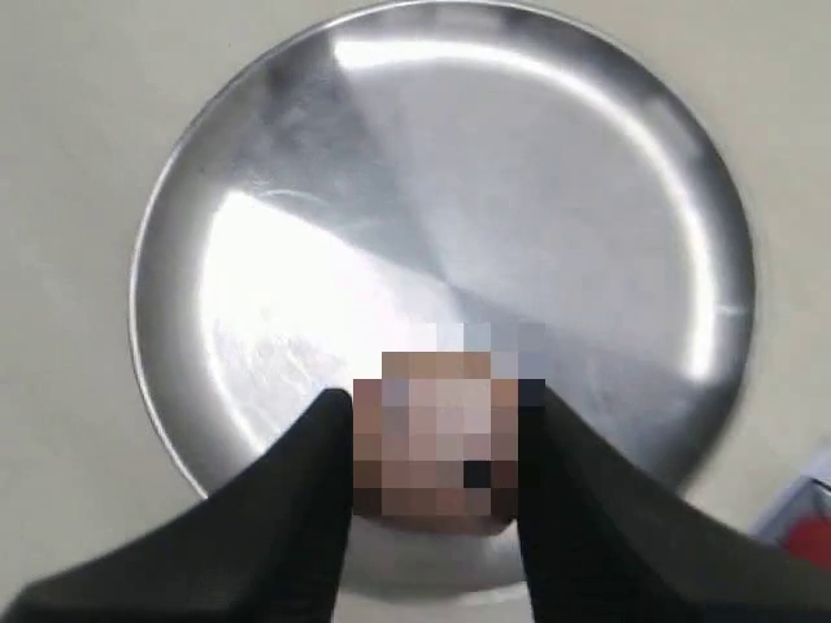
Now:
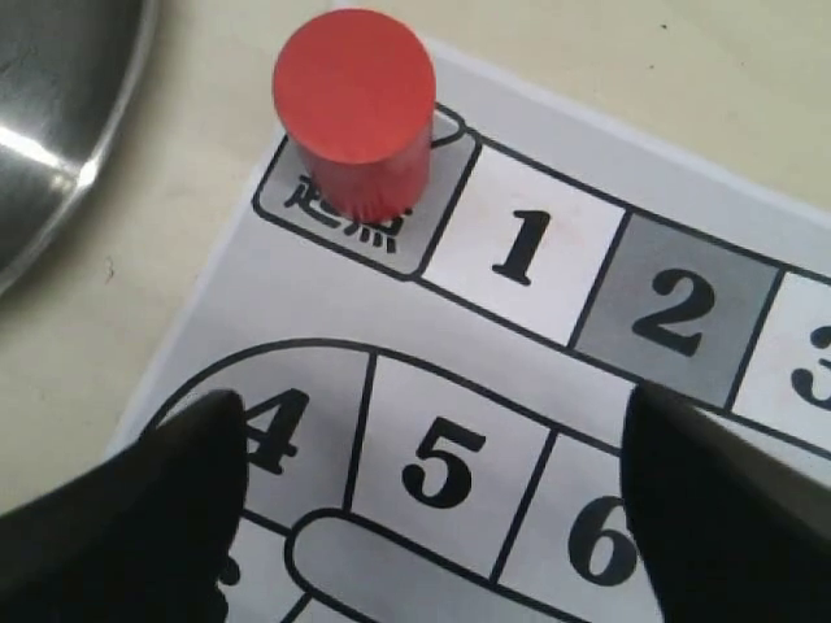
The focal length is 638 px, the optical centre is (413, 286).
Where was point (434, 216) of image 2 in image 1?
out of view
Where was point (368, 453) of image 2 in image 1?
out of view
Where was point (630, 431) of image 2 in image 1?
on the gripper
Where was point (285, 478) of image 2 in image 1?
out of view
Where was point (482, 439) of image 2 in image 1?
out of view
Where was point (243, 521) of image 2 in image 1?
on the gripper
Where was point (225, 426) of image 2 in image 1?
on the gripper
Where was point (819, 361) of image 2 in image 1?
out of view
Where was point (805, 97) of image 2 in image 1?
out of view
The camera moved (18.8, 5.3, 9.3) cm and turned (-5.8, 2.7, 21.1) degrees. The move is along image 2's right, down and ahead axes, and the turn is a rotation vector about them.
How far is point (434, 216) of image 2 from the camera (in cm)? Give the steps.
Same point in image 1: out of view, so can't triangulate
Estimated depth ≈ 18.4 cm
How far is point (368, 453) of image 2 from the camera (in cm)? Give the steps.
Same point in image 1: out of view, so can't triangulate
Estimated depth ≈ 17.5 cm
